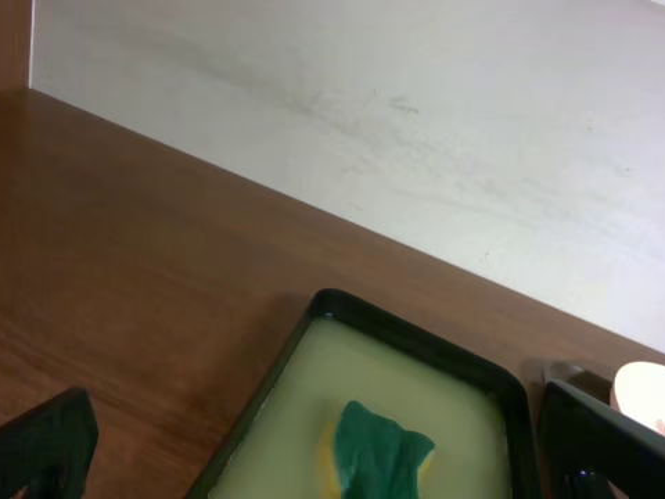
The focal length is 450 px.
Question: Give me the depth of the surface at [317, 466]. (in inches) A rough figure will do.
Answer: 11 inches.

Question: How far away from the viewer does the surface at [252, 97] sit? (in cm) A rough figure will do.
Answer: 60 centimetres.

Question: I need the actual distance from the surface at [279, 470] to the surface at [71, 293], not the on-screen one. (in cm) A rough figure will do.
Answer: 21 centimetres.

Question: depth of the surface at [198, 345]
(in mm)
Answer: 336 millimetres.

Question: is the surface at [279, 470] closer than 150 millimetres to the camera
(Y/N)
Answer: N.

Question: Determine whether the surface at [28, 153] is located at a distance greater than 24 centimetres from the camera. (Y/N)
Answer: Y.

